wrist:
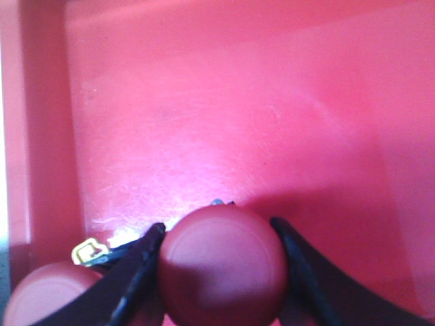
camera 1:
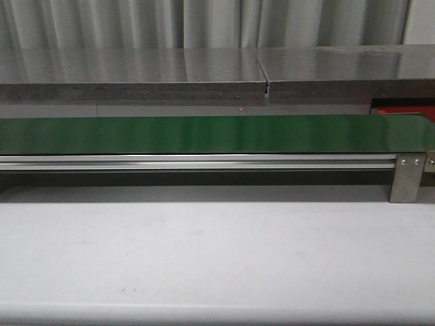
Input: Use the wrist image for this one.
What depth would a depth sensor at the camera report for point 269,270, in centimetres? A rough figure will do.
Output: Roughly 8 centimetres
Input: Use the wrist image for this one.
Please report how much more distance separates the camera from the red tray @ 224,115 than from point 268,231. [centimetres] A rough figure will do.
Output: Roughly 10 centimetres
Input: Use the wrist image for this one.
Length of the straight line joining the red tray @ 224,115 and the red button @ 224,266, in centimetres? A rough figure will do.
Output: Roughly 12 centimetres
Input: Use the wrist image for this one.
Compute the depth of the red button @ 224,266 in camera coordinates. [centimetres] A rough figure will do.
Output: Roughly 8 centimetres
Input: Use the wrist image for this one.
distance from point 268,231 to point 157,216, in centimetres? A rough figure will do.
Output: Roughly 11 centimetres
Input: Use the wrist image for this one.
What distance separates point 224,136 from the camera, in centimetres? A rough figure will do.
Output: Roughly 19 centimetres
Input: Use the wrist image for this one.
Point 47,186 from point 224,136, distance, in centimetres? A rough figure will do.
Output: Roughly 10 centimetres
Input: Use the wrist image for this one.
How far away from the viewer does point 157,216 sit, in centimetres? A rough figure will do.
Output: Roughly 19 centimetres
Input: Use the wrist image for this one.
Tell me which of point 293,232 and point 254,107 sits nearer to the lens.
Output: Point 293,232
